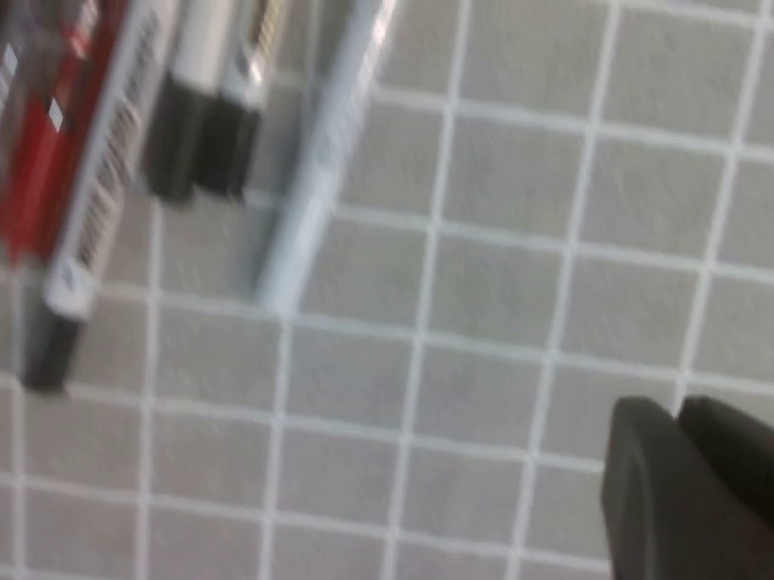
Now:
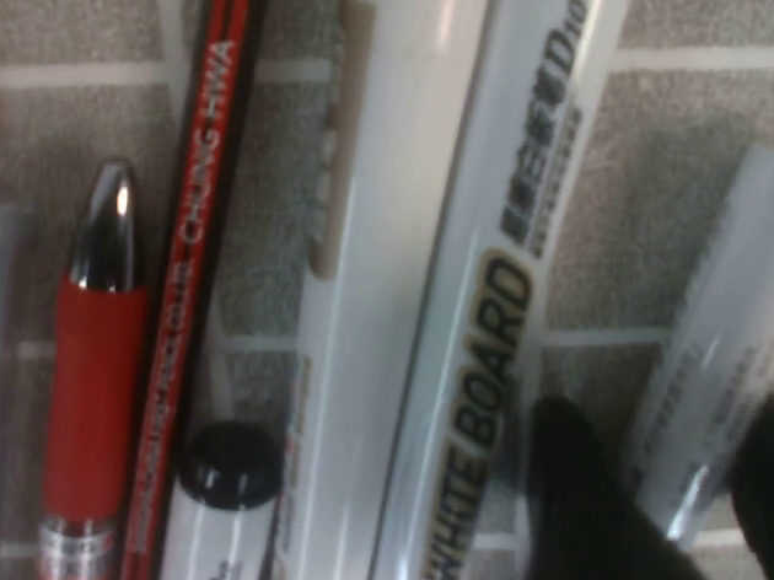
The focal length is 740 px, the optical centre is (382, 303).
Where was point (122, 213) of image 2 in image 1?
out of view
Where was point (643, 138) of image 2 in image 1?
out of view
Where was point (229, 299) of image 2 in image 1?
out of view
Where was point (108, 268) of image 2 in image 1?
out of view
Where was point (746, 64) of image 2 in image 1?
out of view
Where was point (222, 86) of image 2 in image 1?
out of view
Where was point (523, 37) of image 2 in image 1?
out of view
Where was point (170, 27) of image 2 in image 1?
out of view
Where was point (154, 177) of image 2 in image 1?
out of view
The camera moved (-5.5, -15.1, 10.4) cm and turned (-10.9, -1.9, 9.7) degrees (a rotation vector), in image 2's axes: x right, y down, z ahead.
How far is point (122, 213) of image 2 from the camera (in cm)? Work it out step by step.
Match in image 1: out of view, so can't triangulate
Depth ≈ 10.1 cm
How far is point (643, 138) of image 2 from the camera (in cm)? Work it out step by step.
Match in image 1: out of view, so can't triangulate
Depth ≈ 10.6 cm
